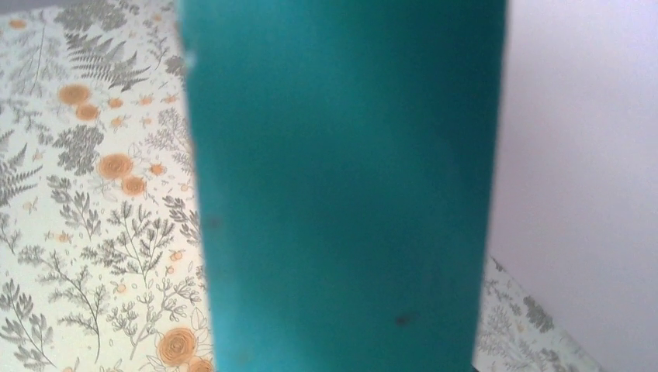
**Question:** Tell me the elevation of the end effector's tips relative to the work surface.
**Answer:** I'd estimate 13.7 inches.

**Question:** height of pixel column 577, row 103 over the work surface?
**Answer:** Its height is 10.3 inches.

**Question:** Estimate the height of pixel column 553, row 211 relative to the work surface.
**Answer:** Its height is 5.6 inches.

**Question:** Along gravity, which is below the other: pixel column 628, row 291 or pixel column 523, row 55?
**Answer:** Pixel column 628, row 291 is lower.

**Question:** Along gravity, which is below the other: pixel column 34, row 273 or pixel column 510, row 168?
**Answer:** It's pixel column 34, row 273.

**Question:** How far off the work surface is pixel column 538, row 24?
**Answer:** Its height is 11.7 inches.

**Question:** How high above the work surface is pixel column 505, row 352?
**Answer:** It's 0.0 inches up.

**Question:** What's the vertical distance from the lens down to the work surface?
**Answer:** The camera is at 17.4 inches.

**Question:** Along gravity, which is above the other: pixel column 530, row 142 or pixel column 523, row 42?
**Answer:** Pixel column 523, row 42 is higher.

